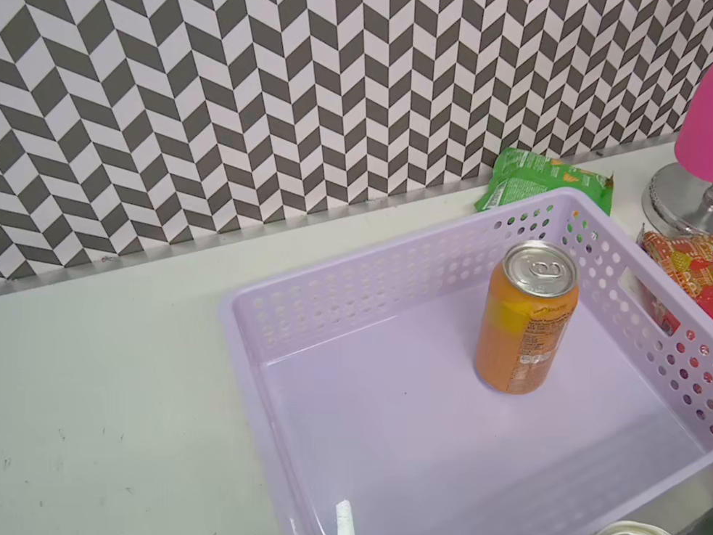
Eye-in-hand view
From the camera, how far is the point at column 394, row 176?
58.1 centimetres
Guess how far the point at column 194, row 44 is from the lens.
43.8 centimetres
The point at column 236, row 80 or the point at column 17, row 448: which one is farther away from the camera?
The point at column 236, row 80
